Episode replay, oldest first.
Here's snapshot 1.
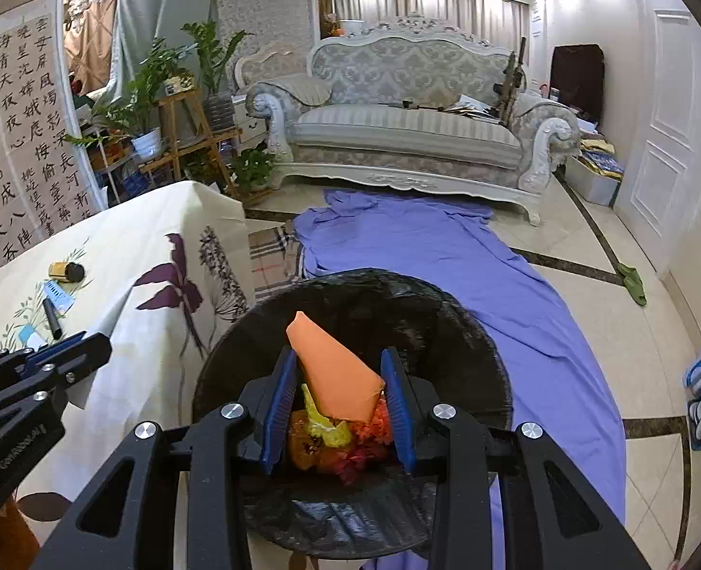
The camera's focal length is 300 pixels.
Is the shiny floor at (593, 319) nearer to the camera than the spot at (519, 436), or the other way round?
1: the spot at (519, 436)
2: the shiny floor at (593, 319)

1: the spot at (519, 436)

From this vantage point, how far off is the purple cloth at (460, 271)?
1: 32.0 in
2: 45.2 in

2: 45.2 in

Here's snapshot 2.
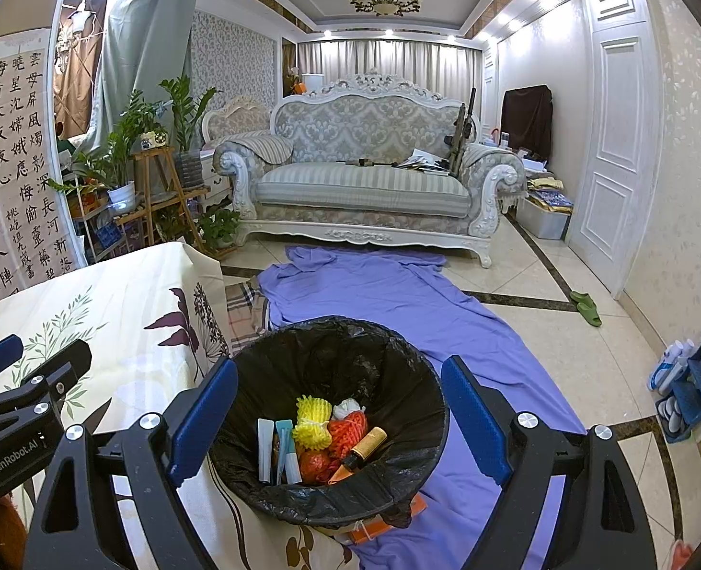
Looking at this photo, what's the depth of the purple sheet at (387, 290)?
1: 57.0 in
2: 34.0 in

1: 57.0 in

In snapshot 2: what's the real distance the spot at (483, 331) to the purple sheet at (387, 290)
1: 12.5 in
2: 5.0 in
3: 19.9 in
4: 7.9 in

3: 19.9 in

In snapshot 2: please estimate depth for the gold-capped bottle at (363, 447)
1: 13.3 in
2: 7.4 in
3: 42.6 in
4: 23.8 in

1: 13.3 in

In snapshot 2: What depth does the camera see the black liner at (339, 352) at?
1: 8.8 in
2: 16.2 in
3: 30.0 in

2: 16.2 in

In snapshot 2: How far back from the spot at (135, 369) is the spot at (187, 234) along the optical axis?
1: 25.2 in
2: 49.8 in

2: 49.8 in

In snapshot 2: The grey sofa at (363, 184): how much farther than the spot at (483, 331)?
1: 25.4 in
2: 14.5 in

2: 14.5 in

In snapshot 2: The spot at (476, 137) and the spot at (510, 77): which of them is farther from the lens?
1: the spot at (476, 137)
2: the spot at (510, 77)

2: the spot at (510, 77)

